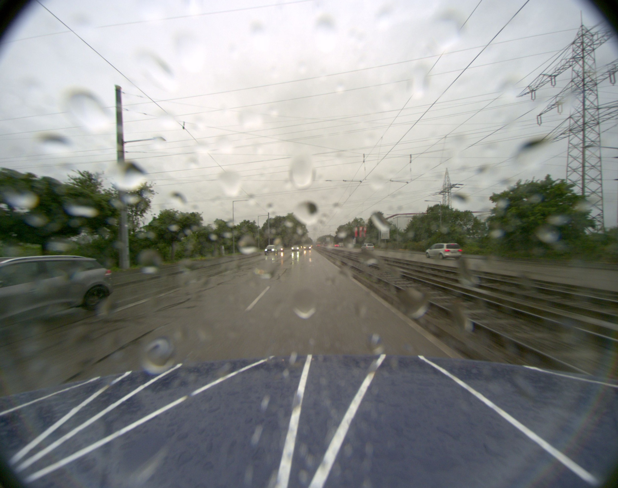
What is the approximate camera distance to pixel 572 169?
32389mm

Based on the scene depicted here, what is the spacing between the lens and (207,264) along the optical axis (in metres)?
19.2

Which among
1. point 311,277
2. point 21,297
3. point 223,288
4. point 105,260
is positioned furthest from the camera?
point 105,260

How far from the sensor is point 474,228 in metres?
44.9

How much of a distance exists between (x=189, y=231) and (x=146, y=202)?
3.99 meters

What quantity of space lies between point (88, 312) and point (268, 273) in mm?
7933

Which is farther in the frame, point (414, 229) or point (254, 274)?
point (414, 229)

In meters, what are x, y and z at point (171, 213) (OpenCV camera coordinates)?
(-12.54, -2.98, 19.54)

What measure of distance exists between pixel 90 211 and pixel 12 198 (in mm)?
2282

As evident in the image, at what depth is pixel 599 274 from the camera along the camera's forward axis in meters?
11.7

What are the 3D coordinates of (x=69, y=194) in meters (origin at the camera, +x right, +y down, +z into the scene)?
(-10.06, -2.18, 9.07)

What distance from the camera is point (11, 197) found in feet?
25.1

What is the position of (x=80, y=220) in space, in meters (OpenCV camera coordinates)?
(-10.56, -1.19, 9.99)

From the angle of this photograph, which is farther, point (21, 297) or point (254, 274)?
point (254, 274)

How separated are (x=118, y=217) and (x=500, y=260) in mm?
30912

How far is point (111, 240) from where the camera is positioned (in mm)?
17329

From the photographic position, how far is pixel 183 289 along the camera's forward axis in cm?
866

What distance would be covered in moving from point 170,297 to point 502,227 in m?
29.5

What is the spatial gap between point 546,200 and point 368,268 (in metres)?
19.6

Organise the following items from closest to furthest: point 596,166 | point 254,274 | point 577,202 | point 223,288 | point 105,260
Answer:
point 223,288
point 254,274
point 105,260
point 577,202
point 596,166

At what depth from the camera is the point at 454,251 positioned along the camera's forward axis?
65.7 feet

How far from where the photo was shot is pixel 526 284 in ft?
27.5

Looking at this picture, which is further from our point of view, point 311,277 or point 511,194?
point 511,194
